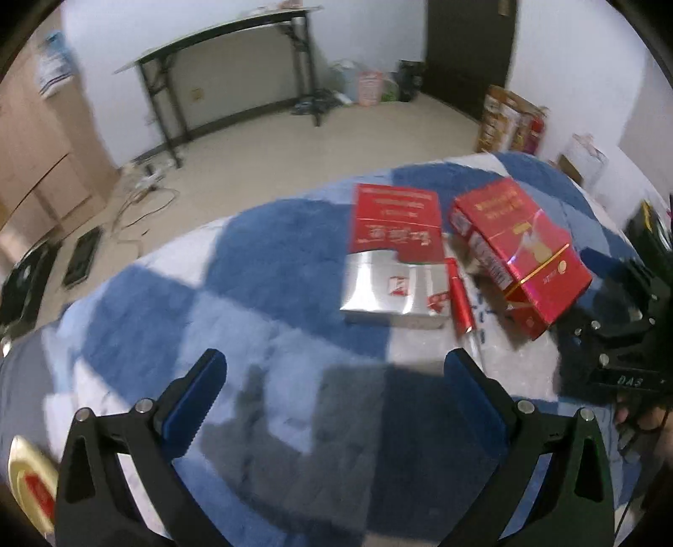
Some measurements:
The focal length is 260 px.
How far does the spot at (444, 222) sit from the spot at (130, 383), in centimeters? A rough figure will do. About 25 cm, straight-line.
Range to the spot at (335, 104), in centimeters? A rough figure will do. Around 146 cm.
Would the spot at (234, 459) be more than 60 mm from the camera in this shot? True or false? True.
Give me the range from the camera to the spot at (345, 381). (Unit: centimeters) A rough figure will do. Close to 13 cm.
